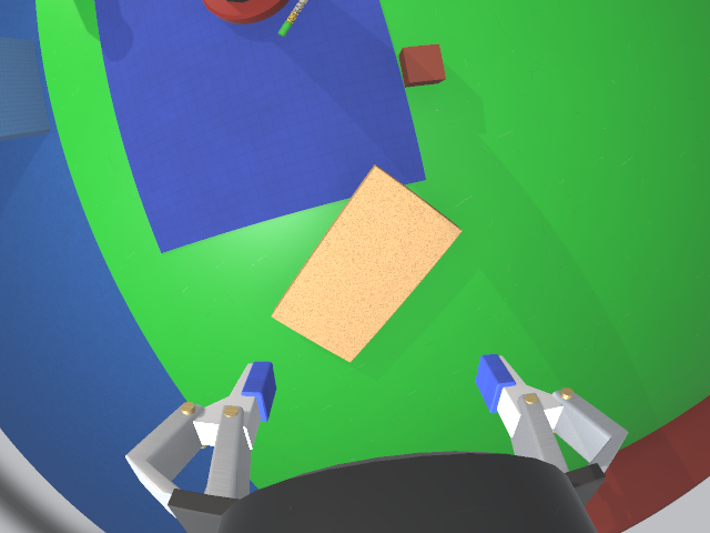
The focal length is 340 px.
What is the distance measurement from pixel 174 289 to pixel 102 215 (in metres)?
0.126

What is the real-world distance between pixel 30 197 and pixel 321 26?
1.732 meters

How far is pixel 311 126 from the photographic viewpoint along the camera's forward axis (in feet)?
0.936

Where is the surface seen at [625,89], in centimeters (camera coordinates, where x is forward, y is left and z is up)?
(25.3, -29.2, 19.1)

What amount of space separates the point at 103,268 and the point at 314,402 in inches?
52.31

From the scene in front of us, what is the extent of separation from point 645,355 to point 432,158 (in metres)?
0.458

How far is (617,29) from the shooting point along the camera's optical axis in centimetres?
22.8

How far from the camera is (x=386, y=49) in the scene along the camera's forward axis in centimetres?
25.7

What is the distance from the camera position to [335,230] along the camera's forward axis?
0.984 ft

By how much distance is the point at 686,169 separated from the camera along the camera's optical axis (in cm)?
27.9

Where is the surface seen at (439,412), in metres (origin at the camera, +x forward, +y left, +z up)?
(0.414, -0.112, -0.192)

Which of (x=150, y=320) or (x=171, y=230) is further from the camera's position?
(x=150, y=320)

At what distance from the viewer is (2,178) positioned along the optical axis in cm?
104.1

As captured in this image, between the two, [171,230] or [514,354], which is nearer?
[171,230]

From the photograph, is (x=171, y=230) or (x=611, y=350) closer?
(x=171, y=230)

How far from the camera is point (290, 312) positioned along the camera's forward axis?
333mm

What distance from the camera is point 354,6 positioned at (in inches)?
9.51
